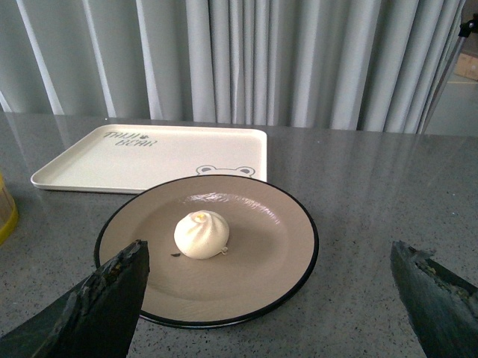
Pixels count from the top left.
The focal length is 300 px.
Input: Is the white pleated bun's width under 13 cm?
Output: Yes
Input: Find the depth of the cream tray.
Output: 54.7 cm
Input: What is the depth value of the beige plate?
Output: 32.6 cm
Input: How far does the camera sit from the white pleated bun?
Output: 29.7 cm
